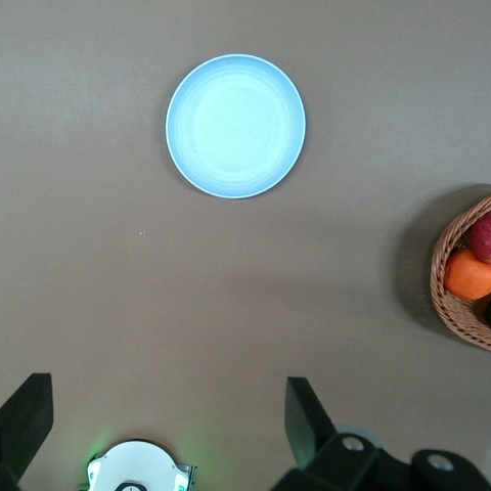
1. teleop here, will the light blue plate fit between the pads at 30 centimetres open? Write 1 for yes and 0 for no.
1
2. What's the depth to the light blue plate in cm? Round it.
roughly 58 centimetres
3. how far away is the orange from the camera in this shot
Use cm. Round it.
roughly 55 centimetres
